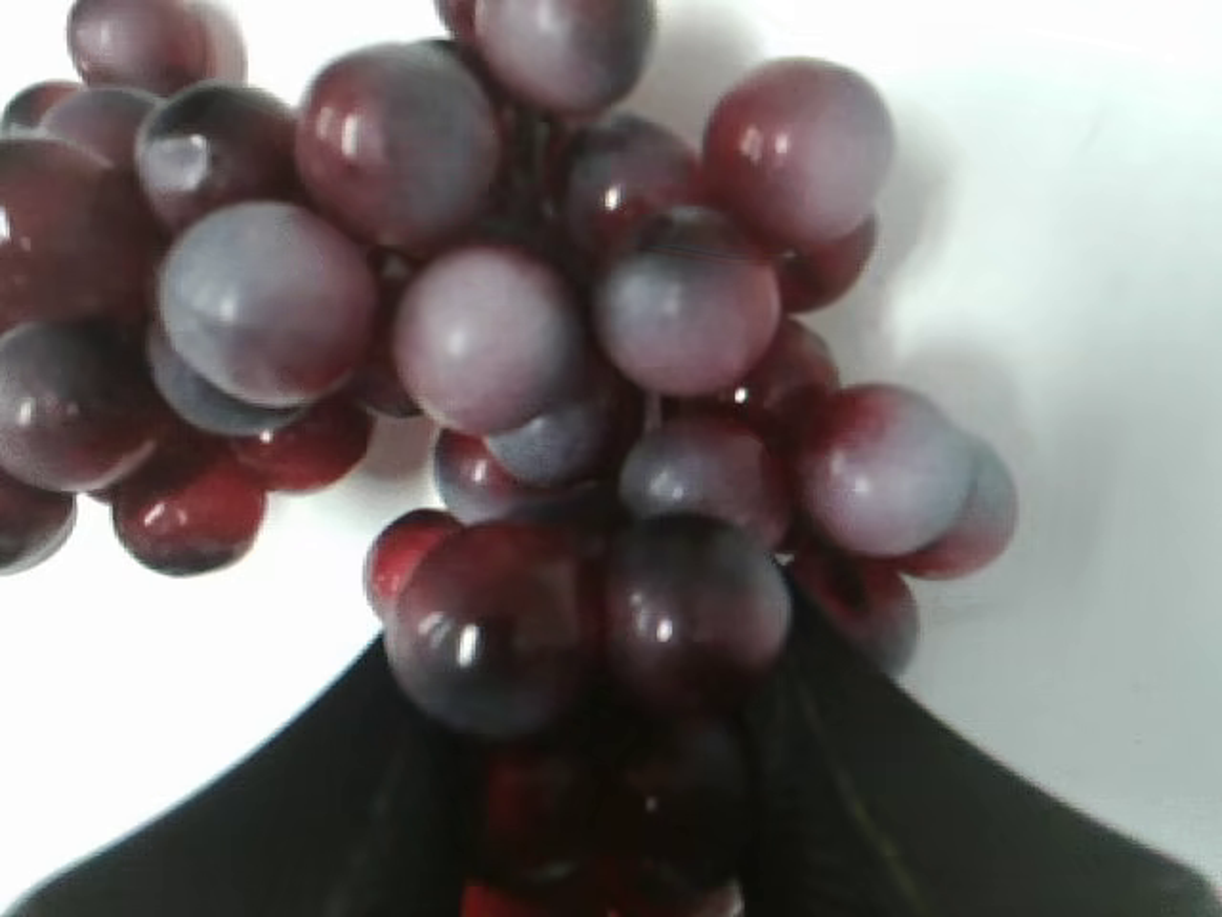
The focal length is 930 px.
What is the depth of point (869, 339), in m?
0.12
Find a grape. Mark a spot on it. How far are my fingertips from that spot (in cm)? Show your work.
Where the fingertips would meet: pixel (606, 620), depth ≈ 12.1 cm
Grape: pixel (264, 297), depth ≈ 8.0 cm
Forward = object depth - fingertip depth = 8.0 - 12.1 = -4.1 cm
Right of the fingertips ≈ -2.9 cm
Down from the fingertips ≈ -3.6 cm
Straight-line distance = √(forward² + right² + down²) = √((-4.1)² + (-2.9)² + (-3.6)²) = 6.2 cm
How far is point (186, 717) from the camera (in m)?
0.18
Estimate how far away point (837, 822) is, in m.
0.07
